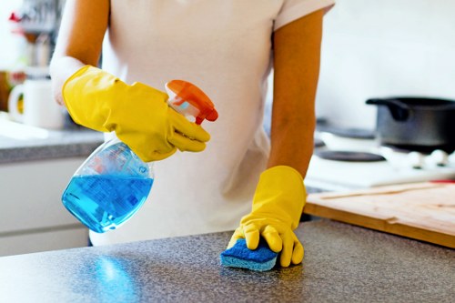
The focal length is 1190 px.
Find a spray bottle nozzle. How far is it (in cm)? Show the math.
Pixel: (190, 101)
Opposite edges: (166, 84), (216, 119)
Apparent size = √((216 − 166)² + (119 − 84)²) = 61 px
Real size ≈ 8.6 cm
Depth = focal length × real size ÷ apparent size = 1190 × 8.6 ÷ 61 = 167.8 cm
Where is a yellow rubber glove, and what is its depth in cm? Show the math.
Pixel: (131, 115)
Opposite edges: (65, 84), (204, 147)
Apparent size = √((204 − 65)² + (147 − 84)²) = 153 px
Real size ≈ 22.0 cm
Depth = focal length × real size ÷ apparent size = 1190 × 22.0 ÷ 153 = 171.1 cm
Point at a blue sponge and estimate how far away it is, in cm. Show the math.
Pixel: (249, 257)
Opposite edges: (220, 255), (276, 258)
Apparent size = √((276 − 220)² + (258 − 255)²) = 56 px
Real size ≈ 8.1 cm
Depth = focal length × real size ÷ apparent size = 1190 × 8.1 ÷ 56 = 172.1 cm
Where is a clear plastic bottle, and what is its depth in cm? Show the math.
Pixel: (124, 169)
Opposite edges: (78, 218), (200, 91)
Apparent size = √((200 − 78)² + (218 − 91)²) = 176 px
Real size ≈ 26.5 cm
Depth = focal length × real size ÷ apparent size = 1190 × 26.5 ÷ 176 = 179.2 cm
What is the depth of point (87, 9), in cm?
201.6
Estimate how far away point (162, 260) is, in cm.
176.1
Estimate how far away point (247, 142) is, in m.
2.204
